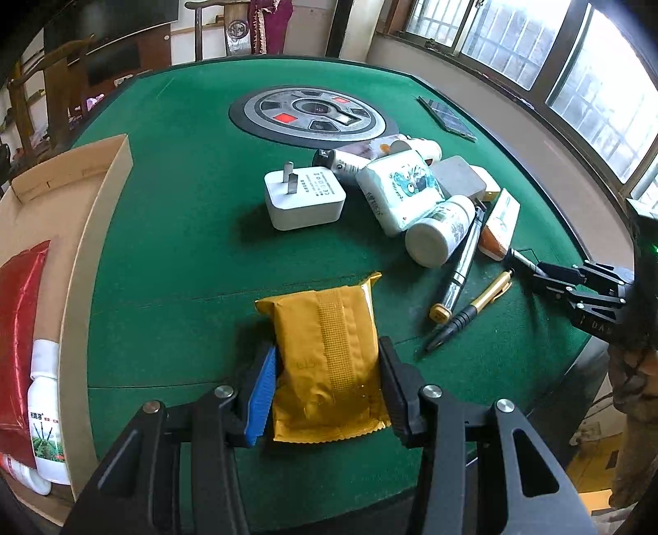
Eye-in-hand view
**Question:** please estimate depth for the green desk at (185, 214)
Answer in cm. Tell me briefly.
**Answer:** Close to 16.6 cm.

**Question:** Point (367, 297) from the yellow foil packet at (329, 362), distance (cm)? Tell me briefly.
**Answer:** I get 3.4 cm.

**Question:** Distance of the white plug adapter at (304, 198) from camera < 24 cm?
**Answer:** Yes

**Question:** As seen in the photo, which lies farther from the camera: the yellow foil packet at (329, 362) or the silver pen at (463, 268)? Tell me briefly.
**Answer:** That would be the silver pen.

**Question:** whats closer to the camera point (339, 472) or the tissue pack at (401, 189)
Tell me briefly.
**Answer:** Looks like point (339, 472).

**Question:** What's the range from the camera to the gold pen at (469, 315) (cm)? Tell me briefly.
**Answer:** It's about 15.4 cm away.

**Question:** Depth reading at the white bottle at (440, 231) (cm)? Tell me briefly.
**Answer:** Close to 15.2 cm.

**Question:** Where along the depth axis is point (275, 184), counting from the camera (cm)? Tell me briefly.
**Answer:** Roughly 16.0 cm.

